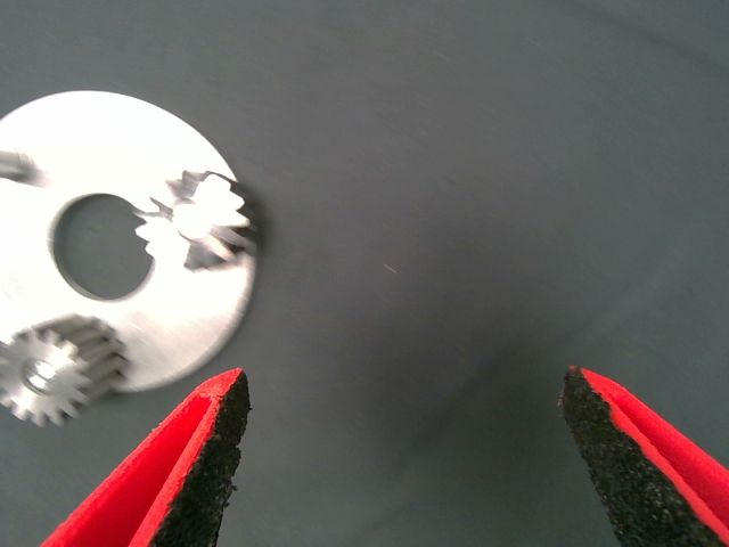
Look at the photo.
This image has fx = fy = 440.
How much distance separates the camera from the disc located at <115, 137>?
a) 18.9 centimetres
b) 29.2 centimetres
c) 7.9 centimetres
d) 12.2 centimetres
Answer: a)
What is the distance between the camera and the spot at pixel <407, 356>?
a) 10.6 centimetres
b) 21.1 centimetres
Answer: b)
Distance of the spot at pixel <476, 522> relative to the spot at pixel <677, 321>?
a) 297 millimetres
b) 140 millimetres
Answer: b)
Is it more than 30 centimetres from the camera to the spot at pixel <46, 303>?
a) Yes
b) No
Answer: b)
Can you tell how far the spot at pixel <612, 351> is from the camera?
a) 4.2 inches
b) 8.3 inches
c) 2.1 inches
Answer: b)
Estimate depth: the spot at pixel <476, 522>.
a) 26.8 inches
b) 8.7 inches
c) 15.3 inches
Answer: b)
